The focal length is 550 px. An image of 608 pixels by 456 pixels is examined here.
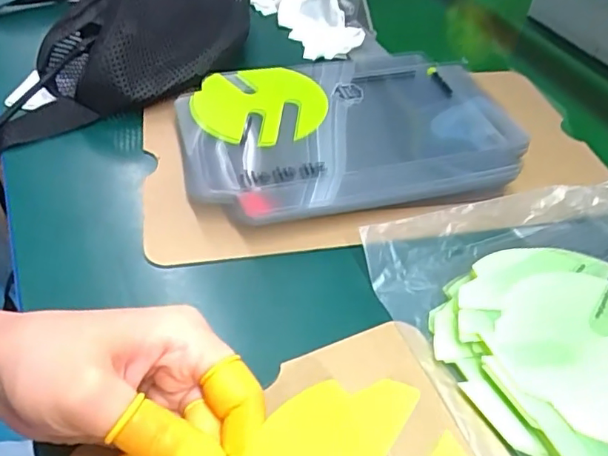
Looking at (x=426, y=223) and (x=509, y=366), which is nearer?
(x=509, y=366)

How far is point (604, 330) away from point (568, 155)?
18.1 cm

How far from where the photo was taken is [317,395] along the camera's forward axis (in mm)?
207

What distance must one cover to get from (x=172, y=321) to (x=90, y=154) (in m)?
0.227

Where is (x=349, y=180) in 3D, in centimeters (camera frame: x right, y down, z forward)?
(2.9, -3.0, 35.1)

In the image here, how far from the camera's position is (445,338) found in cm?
29.1

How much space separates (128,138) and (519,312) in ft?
0.979

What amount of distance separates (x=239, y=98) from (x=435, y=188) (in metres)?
0.164

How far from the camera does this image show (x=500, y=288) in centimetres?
30.3

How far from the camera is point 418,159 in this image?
370 mm

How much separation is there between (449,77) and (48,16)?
0.386 m

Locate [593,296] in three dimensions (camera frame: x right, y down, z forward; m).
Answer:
(0.161, 0.038, 0.304)

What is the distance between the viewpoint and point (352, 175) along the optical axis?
35.6 centimetres

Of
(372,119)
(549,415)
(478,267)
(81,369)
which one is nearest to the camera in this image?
(81,369)

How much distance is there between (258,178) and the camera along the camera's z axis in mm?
348

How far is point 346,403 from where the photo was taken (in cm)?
20.4

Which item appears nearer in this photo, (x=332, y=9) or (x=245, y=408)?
(x=245, y=408)

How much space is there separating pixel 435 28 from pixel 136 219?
0.830m

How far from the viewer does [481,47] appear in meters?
1.039

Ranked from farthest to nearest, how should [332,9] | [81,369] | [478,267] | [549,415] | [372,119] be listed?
[332,9], [372,119], [478,267], [549,415], [81,369]

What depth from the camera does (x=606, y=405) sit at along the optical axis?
10.24 inches

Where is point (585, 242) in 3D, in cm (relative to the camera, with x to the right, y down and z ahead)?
(17.0, 0.9, 33.2)

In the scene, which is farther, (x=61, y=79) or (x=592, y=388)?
(x=61, y=79)
